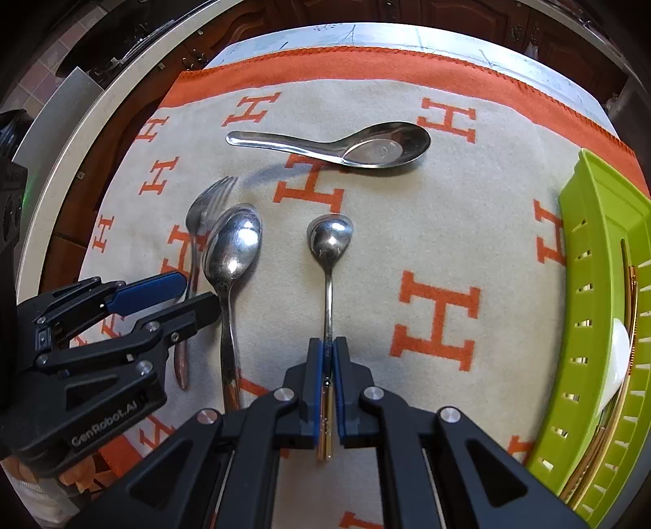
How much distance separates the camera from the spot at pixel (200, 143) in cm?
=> around 19.0 centimetres
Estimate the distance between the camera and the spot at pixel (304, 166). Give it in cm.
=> around 15.6 centimetres
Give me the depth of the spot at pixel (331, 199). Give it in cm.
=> around 14.6 centimetres
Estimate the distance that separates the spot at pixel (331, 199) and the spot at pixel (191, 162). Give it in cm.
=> around 14.6 centimetres
